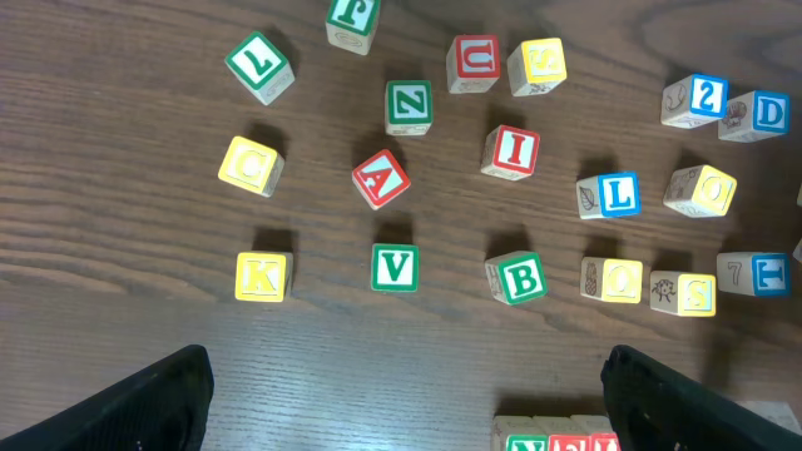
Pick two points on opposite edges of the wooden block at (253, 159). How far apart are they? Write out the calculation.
Real size ≈ 3.1 cm
Edges: (243, 188), (260, 144)
Size in the image = √((260 - 243)² + (188 - 144)²) = 47 px
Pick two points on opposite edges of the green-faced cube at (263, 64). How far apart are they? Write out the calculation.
Real size ≈ 3.2 cm
Edges: (244, 85), (278, 50)
Size in the image = √((278 - 244)² + (85 - 50)²) = 49 px
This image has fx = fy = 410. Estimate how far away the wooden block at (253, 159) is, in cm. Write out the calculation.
Distance from the camera = focal length × real size / size in the image = 410 × 3.1 / 47 = 27.0 cm
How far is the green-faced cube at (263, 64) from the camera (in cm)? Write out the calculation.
Distance from the camera = focal length × real size / size in the image = 410 × 3.2 / 49 = 26.8 cm
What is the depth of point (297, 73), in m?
0.295
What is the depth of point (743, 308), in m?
0.329
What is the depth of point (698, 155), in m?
0.329
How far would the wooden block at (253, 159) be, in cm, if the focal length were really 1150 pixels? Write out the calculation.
Distance from the camera = focal length × real size / size in the image = 1150 × 3.1 / 47 = 75.9 cm
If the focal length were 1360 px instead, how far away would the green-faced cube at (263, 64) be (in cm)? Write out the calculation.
Distance from the camera = focal length × real size / size in the image = 1360 × 3.2 / 49 = 88.8 cm
